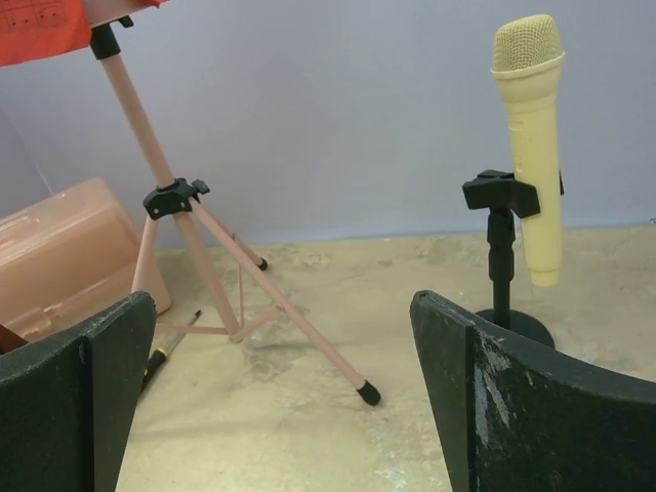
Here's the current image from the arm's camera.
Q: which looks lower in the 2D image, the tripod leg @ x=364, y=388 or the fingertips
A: The tripod leg @ x=364, y=388 is lower in the 2D image.
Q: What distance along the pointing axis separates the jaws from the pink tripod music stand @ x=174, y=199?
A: Approx. 26 centimeters.
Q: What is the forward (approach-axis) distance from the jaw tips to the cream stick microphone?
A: Around 23 centimeters forward.
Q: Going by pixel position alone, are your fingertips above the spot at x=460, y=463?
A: Yes.
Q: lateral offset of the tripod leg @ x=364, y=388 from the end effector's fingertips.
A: Should be 9 centimeters to the right.
